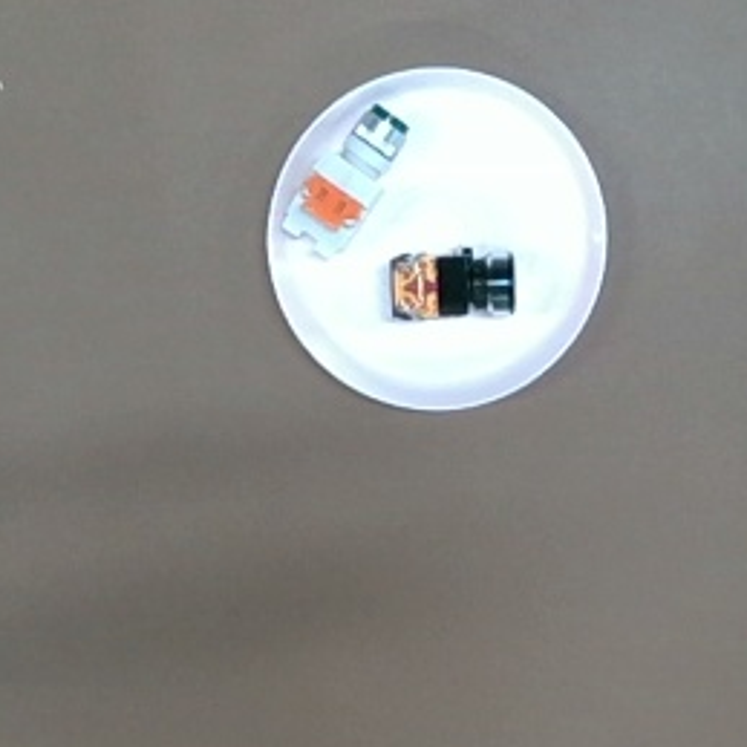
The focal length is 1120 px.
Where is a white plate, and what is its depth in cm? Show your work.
Pixel: (491, 177)
Opposite edges: (266, 237), (604, 237)
Apparent span = 604 - 266 = 338 px
Real span ≈ 18.3 cm
Distance from the camera = focal length * real span / apparent span = 1120 * 18.3 / 338 = 60.6 cm
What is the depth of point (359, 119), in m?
0.601
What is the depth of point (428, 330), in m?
0.625
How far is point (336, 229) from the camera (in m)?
0.593
